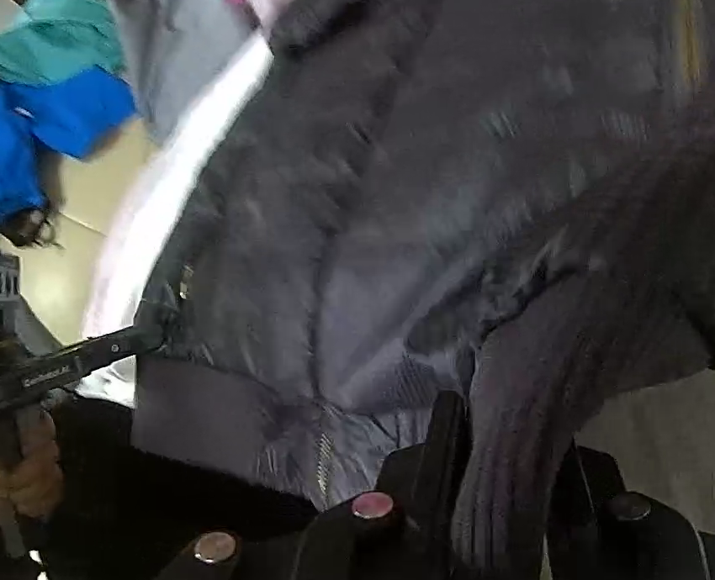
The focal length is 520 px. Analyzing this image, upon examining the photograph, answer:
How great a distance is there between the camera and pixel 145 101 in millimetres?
847

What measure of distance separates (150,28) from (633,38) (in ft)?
3.117

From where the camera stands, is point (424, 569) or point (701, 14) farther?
point (701, 14)

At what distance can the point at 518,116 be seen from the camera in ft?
0.635

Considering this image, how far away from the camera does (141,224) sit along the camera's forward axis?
656 millimetres

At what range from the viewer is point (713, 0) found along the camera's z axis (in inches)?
5.72

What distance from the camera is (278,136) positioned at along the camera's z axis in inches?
13.92

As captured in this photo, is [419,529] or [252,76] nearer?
[419,529]

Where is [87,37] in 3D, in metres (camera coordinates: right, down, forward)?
(-0.571, -0.471, 0.833)

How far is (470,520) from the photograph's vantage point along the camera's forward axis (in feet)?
0.238

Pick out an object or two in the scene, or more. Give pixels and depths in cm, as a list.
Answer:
- jacket (526, 117): 19.1 cm
- ribbed hem (500, 503): 7.2 cm

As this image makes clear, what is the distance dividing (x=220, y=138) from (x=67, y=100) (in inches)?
22.72

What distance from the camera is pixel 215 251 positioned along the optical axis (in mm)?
350

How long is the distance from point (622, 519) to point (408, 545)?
0.111ft

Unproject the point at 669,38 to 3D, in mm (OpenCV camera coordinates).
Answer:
(117, -101, 157)

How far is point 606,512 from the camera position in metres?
0.070

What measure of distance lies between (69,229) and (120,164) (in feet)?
0.477

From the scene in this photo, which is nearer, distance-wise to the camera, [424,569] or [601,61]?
[424,569]
